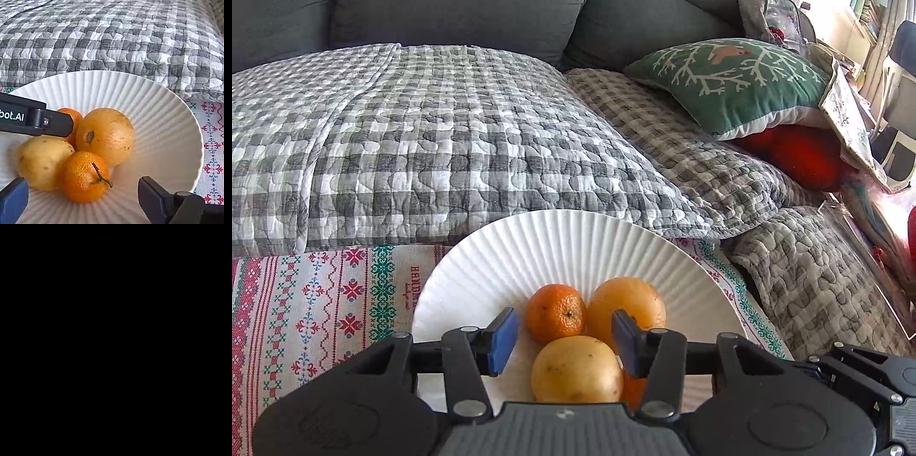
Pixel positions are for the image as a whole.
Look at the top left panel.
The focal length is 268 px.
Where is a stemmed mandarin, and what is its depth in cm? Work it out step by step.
Pixel: (85, 176)
Edges: (70, 156), (98, 199)
Apparent span = √((98 - 70)² + (199 - 156)²) = 51 px
Physical span ≈ 3.9 cm
Distance from the camera = focal length × physical span / apparent span = 268 × 3.9 / 51 = 20.5 cm
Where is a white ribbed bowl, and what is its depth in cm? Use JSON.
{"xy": [160, 106], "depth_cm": 24.3}
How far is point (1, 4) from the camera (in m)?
0.559
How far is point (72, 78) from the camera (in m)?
0.297
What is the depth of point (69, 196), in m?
0.194
